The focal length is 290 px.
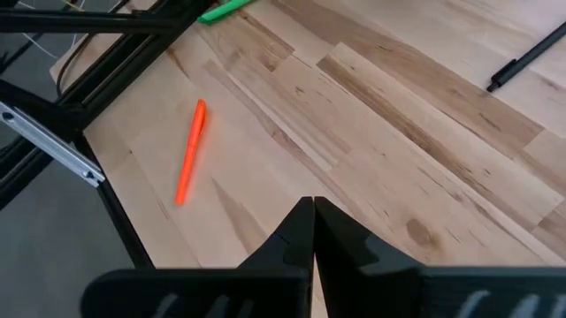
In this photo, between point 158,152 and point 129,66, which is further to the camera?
point 129,66

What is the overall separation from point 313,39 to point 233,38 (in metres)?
0.12

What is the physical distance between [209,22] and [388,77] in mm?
288

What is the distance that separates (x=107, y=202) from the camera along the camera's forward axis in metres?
0.40

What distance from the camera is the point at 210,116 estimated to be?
15.45 inches

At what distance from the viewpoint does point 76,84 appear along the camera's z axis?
1.525 ft

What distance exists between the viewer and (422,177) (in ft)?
0.95

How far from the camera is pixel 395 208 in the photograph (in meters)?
0.29

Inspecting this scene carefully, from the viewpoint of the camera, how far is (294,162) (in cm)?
33.6

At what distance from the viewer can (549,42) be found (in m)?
0.29

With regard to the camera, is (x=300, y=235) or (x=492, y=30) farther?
(x=492, y=30)

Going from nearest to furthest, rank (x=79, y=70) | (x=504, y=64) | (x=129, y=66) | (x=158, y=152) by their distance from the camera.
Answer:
(x=504, y=64) → (x=158, y=152) → (x=129, y=66) → (x=79, y=70)

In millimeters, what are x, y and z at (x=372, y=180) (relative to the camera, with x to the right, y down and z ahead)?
(90, 22, 303)

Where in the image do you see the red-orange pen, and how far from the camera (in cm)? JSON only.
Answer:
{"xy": [190, 150], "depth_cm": 37.1}

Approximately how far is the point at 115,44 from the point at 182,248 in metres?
0.36

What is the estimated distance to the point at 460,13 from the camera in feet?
1.08

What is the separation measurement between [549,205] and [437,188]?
0.296 feet

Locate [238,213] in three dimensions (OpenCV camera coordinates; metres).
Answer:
(-0.058, 0.063, 0.337)
